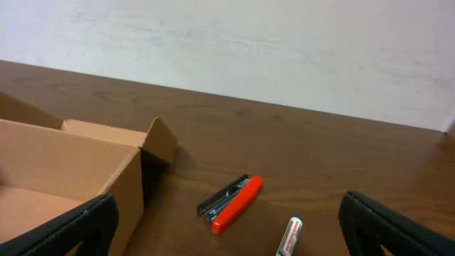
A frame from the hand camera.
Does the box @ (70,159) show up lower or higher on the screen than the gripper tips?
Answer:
higher
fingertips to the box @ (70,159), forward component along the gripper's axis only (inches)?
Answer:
5.5
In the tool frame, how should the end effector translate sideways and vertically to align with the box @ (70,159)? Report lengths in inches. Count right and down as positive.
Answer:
[-6.7, 2.6]
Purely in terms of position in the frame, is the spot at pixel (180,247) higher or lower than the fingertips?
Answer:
lower
